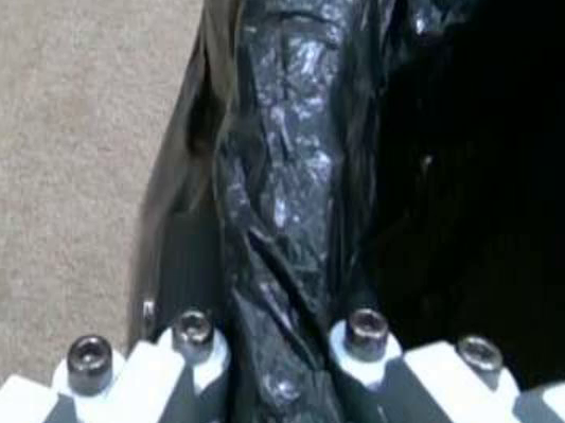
The actual distance between the spot at pixel [183, 18] and the black bag @ [295, 176] is close to 35.5 centimetres.
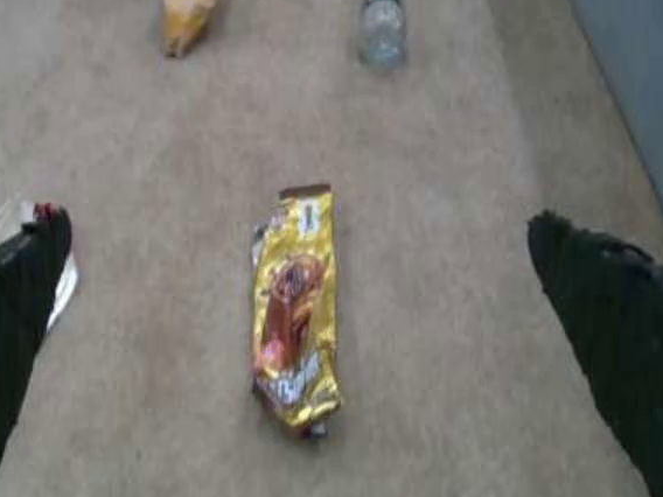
The actual distance between the carpet @ [455, 197] and the yellow-brown snack wrapper @ [295, 306] is close to 20.4 centimetres.
